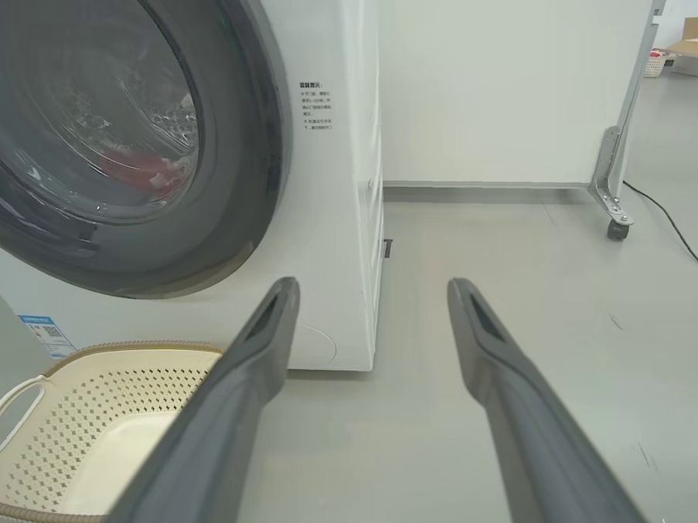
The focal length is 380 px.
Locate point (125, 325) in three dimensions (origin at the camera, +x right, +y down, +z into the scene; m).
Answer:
(-0.322, 0.092, 0.538)

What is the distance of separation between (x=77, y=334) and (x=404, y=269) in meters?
0.584

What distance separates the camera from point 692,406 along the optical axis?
48.1 centimetres

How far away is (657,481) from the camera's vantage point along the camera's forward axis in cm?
40.4

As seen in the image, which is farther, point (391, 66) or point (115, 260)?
point (391, 66)

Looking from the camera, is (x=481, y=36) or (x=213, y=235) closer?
(x=213, y=235)

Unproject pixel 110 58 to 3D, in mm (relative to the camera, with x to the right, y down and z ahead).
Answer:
(-250, -213, 405)

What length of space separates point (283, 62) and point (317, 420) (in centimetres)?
43.4

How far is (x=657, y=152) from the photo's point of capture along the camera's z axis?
125.3cm

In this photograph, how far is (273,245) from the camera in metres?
0.434

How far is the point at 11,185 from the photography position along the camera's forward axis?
0.445 meters

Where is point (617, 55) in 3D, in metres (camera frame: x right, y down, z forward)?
(0.551, -0.426, 0.773)

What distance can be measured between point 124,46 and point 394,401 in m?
0.532

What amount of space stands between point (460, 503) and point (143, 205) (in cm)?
49.8

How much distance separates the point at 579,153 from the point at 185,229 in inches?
35.03

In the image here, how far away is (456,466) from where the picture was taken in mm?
442

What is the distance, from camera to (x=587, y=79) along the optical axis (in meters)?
0.803

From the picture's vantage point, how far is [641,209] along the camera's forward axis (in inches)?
36.99

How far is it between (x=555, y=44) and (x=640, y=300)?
0.538m

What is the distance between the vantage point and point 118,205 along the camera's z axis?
44.9cm

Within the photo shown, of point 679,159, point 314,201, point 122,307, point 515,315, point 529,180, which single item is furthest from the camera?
point 679,159

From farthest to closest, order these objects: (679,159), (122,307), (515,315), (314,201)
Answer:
1. (679,159)
2. (515,315)
3. (122,307)
4. (314,201)
